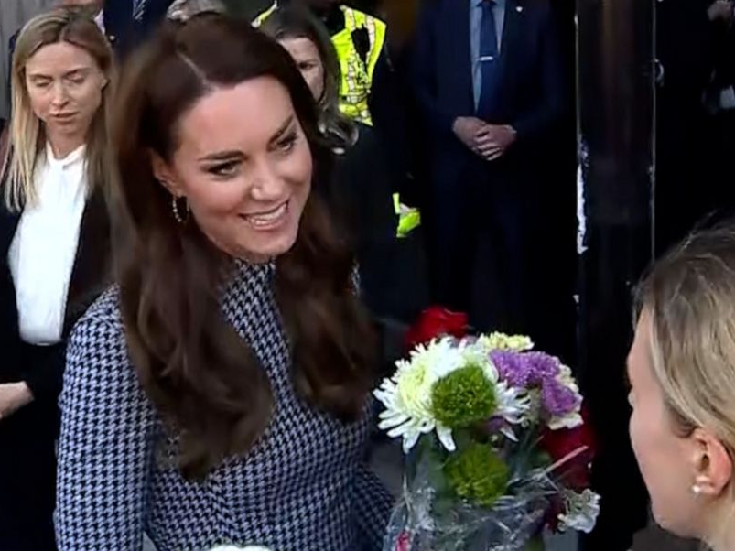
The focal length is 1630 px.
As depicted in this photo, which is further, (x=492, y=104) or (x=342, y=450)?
(x=492, y=104)

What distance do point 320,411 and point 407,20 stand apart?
5672mm

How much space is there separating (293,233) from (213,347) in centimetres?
19

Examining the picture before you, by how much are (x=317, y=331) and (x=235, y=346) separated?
0.52 ft

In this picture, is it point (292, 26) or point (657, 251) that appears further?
point (657, 251)

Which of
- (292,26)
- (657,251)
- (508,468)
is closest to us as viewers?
(508,468)

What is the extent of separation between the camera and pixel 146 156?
2.22 m

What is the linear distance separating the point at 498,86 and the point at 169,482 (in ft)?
13.5

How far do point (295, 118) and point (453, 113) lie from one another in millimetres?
3896

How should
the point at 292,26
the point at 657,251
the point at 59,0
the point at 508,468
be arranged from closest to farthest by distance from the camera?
the point at 508,468 < the point at 292,26 < the point at 657,251 < the point at 59,0

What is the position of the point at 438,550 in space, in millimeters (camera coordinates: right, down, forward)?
(88, 341, 2017)

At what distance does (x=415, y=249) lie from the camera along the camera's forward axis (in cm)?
580

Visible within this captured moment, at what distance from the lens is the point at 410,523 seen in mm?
2053

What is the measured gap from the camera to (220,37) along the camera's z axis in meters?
2.20

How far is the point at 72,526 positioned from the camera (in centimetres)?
213

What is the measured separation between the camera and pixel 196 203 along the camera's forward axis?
7.22 ft

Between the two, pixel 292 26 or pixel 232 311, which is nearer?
pixel 232 311

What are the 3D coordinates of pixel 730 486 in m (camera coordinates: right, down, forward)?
(0.34, 0.19, 1.50)

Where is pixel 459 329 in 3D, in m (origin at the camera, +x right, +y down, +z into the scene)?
(0.13, 0.07, 2.23)

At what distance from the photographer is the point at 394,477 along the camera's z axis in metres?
4.84

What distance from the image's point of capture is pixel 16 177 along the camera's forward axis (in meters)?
3.65

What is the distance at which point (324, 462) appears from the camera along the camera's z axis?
231 centimetres

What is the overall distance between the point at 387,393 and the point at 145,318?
1.09 ft
